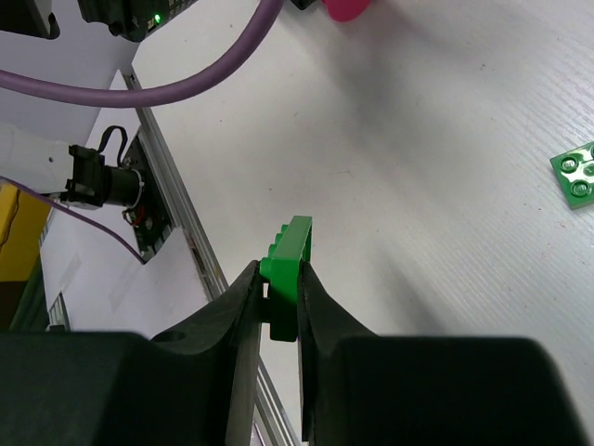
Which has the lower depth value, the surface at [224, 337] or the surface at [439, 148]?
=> surface at [224, 337]
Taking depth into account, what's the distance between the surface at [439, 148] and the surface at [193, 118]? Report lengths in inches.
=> 14.9
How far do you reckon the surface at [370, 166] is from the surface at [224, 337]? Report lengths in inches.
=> 10.8
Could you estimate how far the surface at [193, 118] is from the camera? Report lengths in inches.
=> 21.1
